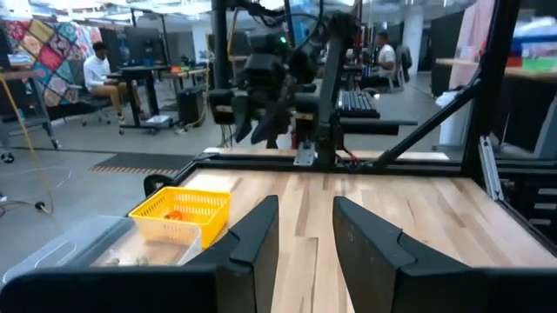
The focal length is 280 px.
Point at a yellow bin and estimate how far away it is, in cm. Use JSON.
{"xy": [202, 205], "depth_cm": 56.1}
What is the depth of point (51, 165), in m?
3.28
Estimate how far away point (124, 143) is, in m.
4.00
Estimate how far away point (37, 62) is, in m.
4.61
